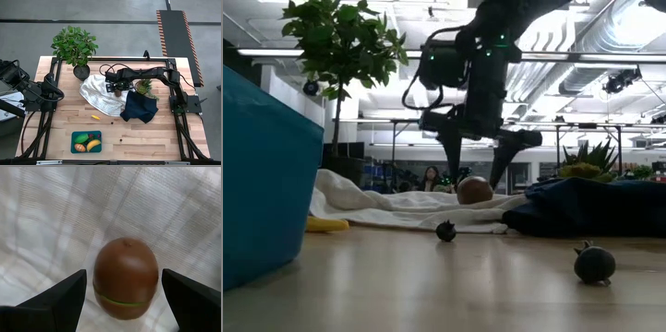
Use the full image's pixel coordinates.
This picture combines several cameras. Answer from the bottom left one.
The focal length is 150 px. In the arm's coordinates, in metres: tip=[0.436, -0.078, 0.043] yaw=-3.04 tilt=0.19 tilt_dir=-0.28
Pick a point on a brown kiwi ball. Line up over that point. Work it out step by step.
Brown kiwi ball: pixel (125, 277)
Where the gripper would land: (126, 274)
Gap right in the picture ~ 0.000 m
Gap up in the picture ~ 0.004 m
Picture right, in the arm's axes = (cos(yaw), sin(yaw)) = (cos(-3.04), sin(-3.04)) = (-0.995, -0.101)
Picture up, in the arm's axes = (-sin(yaw), cos(yaw)) = (0.101, -0.995)
Move = gap right * picture right + gap up * picture up = 0.000 * (-0.995, -0.101) + 0.004 * (0.101, -0.995) = (0.000, -0.004) m
Target = tip + move = (0.436, -0.078) + (0.000, -0.004) = (0.436, -0.082) m
Length of the move = sqrt(0.000**2 + (-0.004)**2) = 0.004 m
Lined up to begin with (within 0.02 m)? 0.004 < 0.02, so yes
